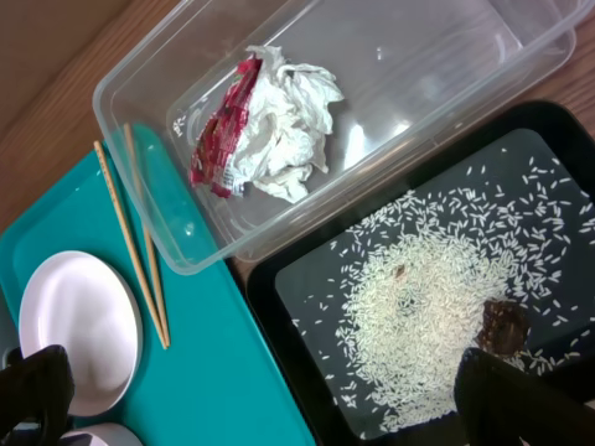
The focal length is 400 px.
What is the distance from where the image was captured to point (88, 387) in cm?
44.7

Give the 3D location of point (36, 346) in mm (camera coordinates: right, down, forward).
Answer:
(-321, 153, 467)

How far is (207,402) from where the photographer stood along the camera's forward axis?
39.7cm

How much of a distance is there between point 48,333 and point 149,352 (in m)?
0.153

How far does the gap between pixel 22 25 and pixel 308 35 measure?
0.306 metres

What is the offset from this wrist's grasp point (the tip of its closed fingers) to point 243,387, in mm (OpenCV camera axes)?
(-44, 124, 290)

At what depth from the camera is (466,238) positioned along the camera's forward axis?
0.326 m

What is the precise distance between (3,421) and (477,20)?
0.377 metres

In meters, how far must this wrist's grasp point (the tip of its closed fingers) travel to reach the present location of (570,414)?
0.059

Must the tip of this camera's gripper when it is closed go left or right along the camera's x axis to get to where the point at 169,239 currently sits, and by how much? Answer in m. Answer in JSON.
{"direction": "left", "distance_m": 0.090}

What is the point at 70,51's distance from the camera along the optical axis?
0.462 metres

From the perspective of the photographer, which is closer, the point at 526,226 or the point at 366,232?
the point at 526,226

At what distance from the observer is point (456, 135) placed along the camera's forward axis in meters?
0.332

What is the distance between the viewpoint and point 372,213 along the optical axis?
0.351 meters

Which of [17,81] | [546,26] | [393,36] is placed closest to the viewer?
[546,26]

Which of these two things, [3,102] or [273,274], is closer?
[273,274]

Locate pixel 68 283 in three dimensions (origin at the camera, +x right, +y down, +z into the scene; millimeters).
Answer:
(-276, 73, 462)

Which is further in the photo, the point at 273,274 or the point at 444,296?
the point at 273,274

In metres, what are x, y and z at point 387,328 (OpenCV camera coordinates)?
(0.074, 0.088, 0.343)

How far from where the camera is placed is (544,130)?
310 mm

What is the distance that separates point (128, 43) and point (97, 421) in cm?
44.0

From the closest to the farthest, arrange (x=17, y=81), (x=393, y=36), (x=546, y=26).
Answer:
(x=546, y=26) → (x=393, y=36) → (x=17, y=81)

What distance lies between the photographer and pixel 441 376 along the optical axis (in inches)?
12.95

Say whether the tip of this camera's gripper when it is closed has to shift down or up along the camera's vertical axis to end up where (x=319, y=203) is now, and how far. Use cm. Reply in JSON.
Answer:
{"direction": "up", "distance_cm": 5.1}

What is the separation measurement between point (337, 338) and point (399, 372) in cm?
5.6

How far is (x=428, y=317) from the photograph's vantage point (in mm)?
333

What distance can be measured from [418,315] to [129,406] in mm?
326
